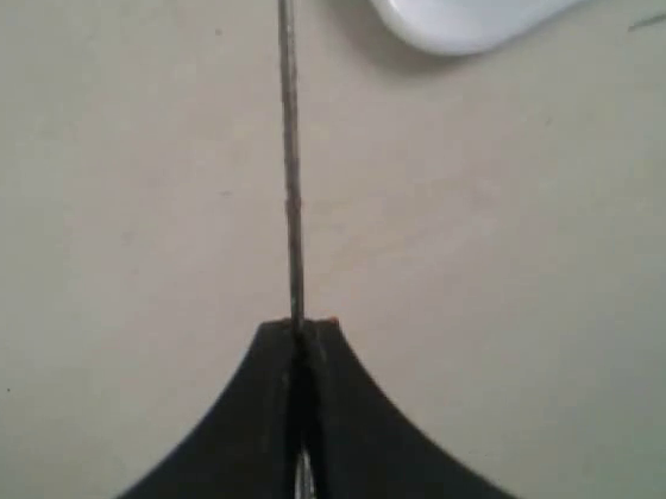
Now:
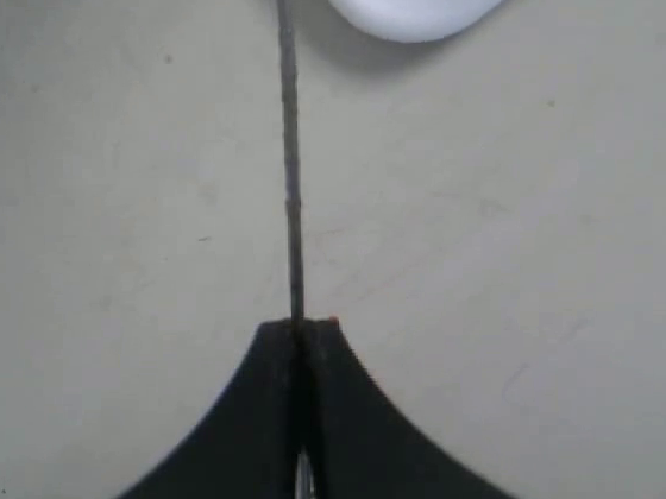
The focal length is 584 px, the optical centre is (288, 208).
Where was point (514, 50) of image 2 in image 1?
[528, 74]
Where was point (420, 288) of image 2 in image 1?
[416, 267]
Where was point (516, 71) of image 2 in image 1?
[527, 93]
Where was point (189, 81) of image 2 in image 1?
[238, 61]
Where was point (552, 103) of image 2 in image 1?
[552, 125]
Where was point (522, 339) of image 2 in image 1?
[496, 320]
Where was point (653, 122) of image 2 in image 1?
[634, 152]
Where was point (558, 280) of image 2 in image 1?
[534, 275]
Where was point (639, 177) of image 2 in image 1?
[615, 197]
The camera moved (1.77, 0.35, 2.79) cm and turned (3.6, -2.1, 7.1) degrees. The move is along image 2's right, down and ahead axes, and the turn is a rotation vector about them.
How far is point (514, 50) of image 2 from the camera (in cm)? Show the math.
In image 1: (528, 74)
Lens distortion: small
With the camera's turn undone = (528, 74) rotated by (-3.6, 2.1, -7.1) degrees = (533, 80)
Shift in y = 80 - 50 = 30 px
Pixels from centre = 80 - 208 = -128 px
Depth = (focal length * move down - pixels from centre * move ahead) / shift = (584 * 0.35 - (-128) * 2.79) / 30 = (204.4 - (-357.12)) / 30 = 561.52 / 30 = 18.7 cm
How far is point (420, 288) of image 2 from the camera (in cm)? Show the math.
In image 1: (416, 267)
Lens distortion: small
With the camera's turn undone = (416, 267) rotated by (-3.6, 2.1, -7.1) degrees = (448, 287)
Shift in x = 448 - 420 = 28 px
Pixels from centre = 448 - 288 = 160 px
Depth = (focal length * move right - pixels from centre * move ahead) / shift = (584 * 1.77 - 160 * 2.79) / 28 = (1033.68 - 446.4) / 28 = 587.28 / 28 = 21.0 cm
